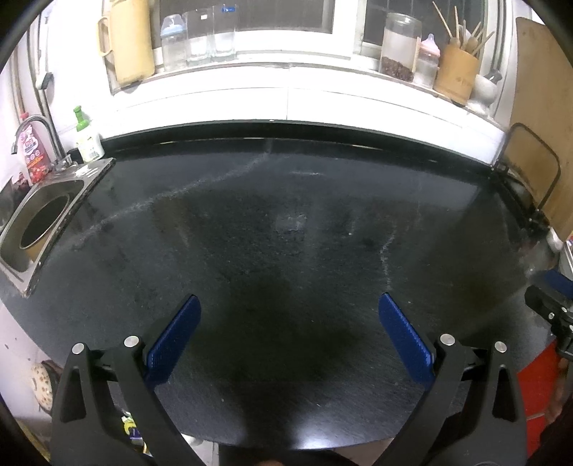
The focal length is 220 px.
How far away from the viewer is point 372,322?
0.657ft

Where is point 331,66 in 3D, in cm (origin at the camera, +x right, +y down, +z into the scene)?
(8.7, -32.7, 33.8)

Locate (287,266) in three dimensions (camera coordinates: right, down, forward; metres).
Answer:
(0.000, 0.037, 0.243)

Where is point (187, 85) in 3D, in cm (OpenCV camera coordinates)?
(-21.6, -31.9, 36.1)

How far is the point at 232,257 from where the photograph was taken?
0.810 feet

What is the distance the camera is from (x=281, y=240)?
0.267 meters

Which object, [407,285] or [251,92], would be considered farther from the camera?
[251,92]

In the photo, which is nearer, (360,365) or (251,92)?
(360,365)

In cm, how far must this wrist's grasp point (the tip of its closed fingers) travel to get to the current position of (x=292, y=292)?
9.6

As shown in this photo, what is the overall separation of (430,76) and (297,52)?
1.087 ft

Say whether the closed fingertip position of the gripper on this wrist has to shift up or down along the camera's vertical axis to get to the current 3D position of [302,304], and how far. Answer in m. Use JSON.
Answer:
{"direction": "down", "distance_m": 0.038}

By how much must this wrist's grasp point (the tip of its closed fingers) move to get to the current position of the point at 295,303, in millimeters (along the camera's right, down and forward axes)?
(8, 37, 83)

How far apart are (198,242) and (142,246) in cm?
8.4

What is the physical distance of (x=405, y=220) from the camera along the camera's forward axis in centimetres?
30.1

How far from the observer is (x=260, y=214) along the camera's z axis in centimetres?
29.4

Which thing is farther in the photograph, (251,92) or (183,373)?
(251,92)

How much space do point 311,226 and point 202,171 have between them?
22.1 cm

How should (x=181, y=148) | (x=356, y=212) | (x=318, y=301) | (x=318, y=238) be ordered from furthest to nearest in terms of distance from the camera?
(x=181, y=148), (x=356, y=212), (x=318, y=238), (x=318, y=301)

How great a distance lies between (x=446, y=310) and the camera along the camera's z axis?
204 millimetres

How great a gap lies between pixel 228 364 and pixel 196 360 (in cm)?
3.1

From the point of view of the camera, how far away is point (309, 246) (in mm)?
263

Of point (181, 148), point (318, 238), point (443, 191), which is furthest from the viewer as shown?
point (181, 148)

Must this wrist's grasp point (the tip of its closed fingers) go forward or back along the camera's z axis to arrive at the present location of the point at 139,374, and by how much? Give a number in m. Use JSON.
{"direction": "back", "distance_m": 0.083}

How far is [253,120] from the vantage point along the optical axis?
42.9cm

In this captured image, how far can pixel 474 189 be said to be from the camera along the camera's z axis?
15.60 inches

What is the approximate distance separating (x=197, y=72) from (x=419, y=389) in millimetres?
617

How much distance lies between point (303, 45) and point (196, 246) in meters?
0.474
